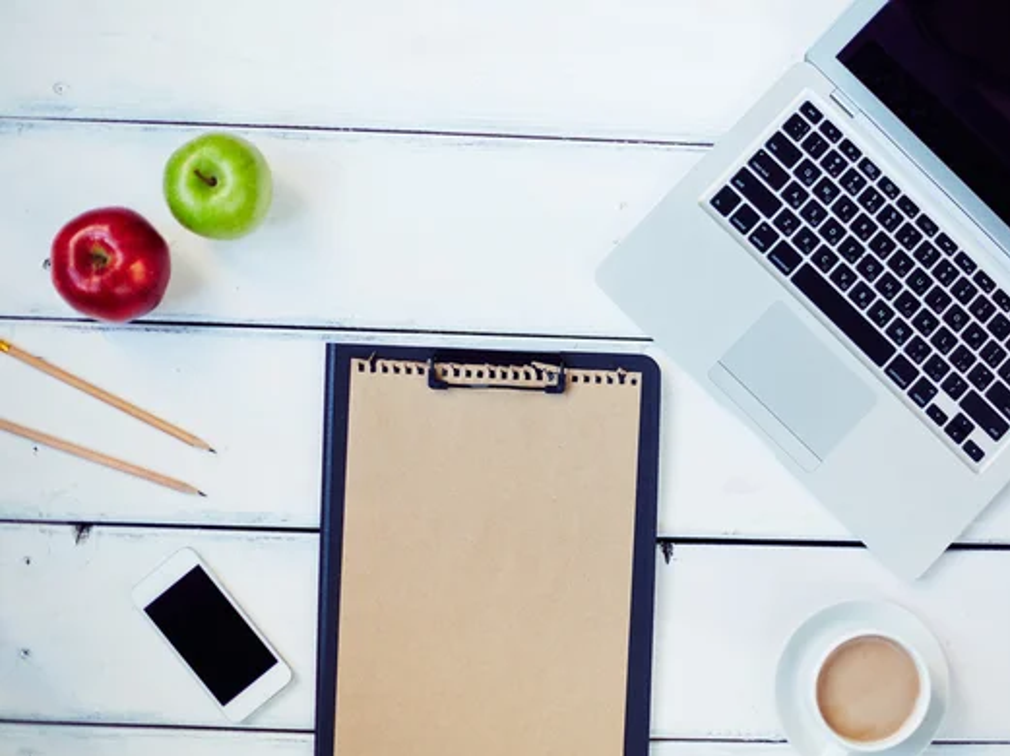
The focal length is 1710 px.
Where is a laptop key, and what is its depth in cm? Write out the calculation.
Location: (844, 315)
Opposite edges: (797, 272), (886, 359)
Size in pixels = √((886 − 797)² + (359 − 272)²) = 124 px
Actual size ≈ 8.9 cm
Depth = focal length × actual size / size in pixels = 1710 × 8.9 / 124 = 122.7 cm
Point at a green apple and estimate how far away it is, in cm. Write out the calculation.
Location: (218, 187)
Opposite edges: (171, 159), (266, 212)
Size in pixels = √((266 − 171)² + (212 − 159)²) = 109 px
Actual size ≈ 7.6 cm
Depth = focal length × actual size / size in pixels = 1710 × 7.6 / 109 = 119.2 cm
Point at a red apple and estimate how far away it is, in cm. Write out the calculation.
Location: (111, 264)
Opposite edges: (55, 239), (163, 291)
Size in pixels = √((163 − 55)² + (291 − 239)²) = 120 px
Actual size ≈ 8.4 cm
Depth = focal length × actual size / size in pixels = 1710 × 8.4 / 120 = 119.7 cm
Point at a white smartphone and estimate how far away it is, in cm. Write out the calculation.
Location: (212, 634)
Opposite edges: (157, 568), (266, 700)
Size in pixels = √((266 − 157)² + (700 − 568)²) = 171 px
Actual size ≈ 12.4 cm
Depth = focal length × actual size / size in pixels = 1710 × 12.4 / 171 = 124.0 cm
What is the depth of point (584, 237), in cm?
125.9
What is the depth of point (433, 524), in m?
1.248
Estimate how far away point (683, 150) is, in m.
1.261
